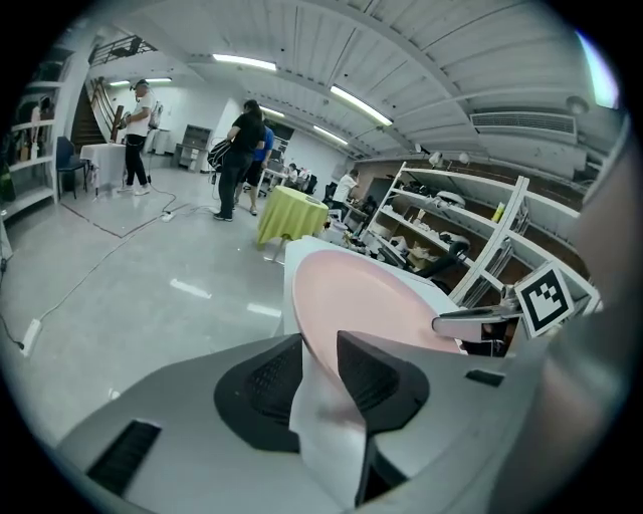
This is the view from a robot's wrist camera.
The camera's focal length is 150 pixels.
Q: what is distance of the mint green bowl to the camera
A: I can't tell, because I don't see any mint green bowl.
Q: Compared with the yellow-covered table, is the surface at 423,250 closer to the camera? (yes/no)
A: No.
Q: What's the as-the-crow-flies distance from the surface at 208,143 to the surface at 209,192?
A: Around 2.27 meters.
